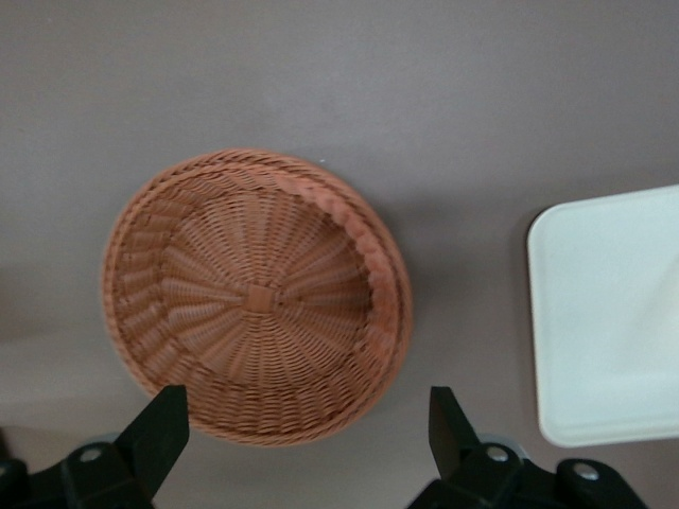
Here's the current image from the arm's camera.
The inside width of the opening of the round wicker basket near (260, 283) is 273 mm.
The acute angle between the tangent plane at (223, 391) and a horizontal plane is 56°.
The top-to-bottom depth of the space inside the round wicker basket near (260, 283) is 45 mm.
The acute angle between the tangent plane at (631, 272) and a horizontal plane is 0°.
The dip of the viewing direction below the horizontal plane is 75°.
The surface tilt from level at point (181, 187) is 61°.
